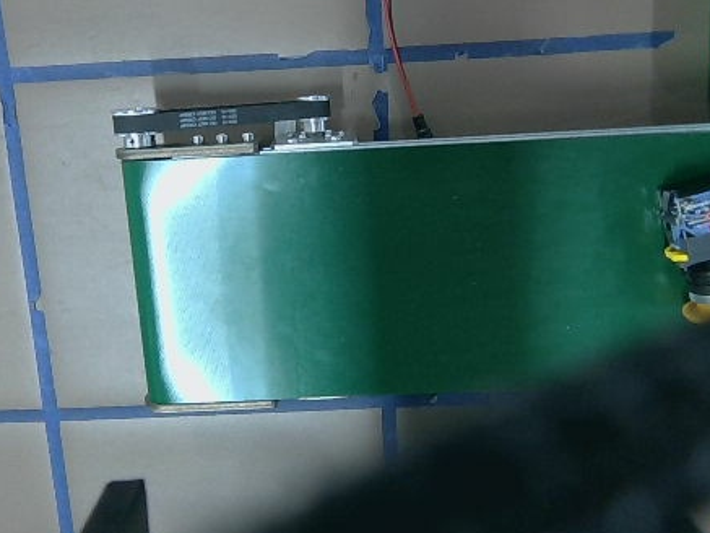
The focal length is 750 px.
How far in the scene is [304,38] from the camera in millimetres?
465

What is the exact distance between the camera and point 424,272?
43.8cm

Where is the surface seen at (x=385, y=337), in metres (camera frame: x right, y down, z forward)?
(0.018, 0.041, 0.448)

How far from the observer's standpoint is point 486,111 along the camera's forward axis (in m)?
0.48

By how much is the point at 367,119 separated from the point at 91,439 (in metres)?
0.30

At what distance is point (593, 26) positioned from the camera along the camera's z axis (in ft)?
1.54

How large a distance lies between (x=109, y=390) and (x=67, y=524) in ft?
0.37

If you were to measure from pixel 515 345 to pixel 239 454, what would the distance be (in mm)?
218

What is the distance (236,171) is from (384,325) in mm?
124

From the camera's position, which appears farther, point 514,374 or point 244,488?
point 244,488

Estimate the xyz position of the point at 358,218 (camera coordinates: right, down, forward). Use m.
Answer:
(0.002, -0.027, 0.428)

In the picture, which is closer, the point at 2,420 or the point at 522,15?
the point at 522,15

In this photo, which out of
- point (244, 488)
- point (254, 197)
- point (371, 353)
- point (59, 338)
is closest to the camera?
point (254, 197)

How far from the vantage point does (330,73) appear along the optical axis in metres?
0.47

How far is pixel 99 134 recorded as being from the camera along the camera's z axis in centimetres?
47.7

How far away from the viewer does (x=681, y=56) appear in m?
0.48

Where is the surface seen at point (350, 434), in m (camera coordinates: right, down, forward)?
(-0.004, 0.119, 0.542)

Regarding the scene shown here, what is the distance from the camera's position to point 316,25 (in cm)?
46.3

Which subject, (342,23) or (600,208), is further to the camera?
(342,23)

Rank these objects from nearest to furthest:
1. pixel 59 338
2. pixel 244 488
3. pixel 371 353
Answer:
pixel 371 353 → pixel 59 338 → pixel 244 488

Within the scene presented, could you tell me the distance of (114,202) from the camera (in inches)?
19.28

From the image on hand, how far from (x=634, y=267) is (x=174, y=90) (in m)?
0.30

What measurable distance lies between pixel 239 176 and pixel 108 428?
23.1 cm
